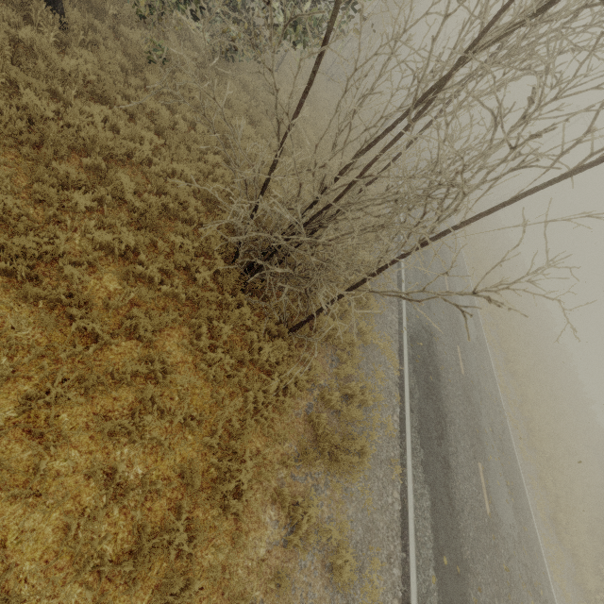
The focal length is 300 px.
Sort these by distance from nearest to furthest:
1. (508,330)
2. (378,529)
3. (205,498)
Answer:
(205,498), (378,529), (508,330)

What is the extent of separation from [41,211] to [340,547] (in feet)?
27.9

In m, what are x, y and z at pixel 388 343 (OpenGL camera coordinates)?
(2.91, -1.42, -10.18)

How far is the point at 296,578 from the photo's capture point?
5.26m

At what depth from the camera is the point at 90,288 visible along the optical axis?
5461 mm

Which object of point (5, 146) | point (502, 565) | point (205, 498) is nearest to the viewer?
point (205, 498)

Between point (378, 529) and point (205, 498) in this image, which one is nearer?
point (205, 498)

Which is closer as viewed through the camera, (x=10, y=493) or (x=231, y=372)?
(x=10, y=493)

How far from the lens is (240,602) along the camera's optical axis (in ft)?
14.5

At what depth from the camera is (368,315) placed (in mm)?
10156

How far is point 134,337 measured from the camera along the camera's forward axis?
5512 millimetres

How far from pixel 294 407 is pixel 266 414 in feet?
2.38

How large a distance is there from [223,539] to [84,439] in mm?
2728

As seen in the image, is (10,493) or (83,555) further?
(83,555)

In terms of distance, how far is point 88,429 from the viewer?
4.54 m

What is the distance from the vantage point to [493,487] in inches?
397

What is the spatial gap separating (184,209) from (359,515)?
315 inches

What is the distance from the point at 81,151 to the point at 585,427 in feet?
108

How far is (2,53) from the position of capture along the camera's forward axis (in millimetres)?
5812

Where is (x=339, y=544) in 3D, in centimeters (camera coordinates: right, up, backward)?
(74, -484, -604)

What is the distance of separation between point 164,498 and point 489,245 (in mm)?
32926

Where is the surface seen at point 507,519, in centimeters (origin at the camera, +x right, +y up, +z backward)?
(663, -703, -976)

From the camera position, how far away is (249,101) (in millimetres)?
12594
